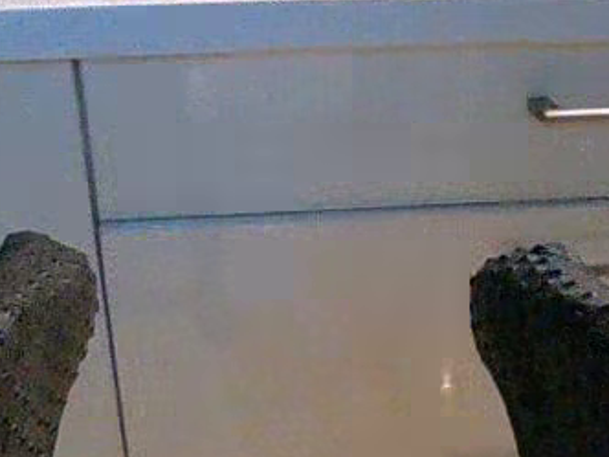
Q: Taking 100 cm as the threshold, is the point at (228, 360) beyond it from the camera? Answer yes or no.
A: no
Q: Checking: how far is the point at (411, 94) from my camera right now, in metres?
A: 0.516 m, roughly.
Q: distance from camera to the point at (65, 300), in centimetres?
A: About 9.1 cm.
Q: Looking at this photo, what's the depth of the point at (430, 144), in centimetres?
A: 53.5 cm.
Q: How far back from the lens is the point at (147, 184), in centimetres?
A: Somewhere near 52.3 cm.
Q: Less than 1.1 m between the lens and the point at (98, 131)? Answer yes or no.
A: yes
